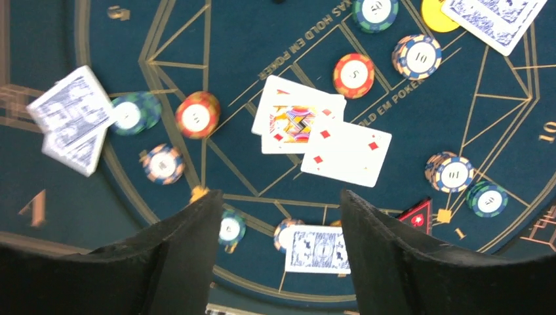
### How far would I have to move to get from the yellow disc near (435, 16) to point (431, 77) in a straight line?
Somewhere around 5.9 cm.

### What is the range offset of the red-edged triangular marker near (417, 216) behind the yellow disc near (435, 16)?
5.2 cm more distance.

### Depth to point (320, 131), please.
Roughly 31.5 cm from the viewpoint.

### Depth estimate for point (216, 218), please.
About 13.4 cm.

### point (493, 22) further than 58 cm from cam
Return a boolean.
False

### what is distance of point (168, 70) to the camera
The camera is 30.1 cm from point (168, 70).

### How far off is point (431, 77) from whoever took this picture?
Depth: 29.9 cm.

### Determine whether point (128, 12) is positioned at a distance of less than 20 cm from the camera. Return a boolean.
False

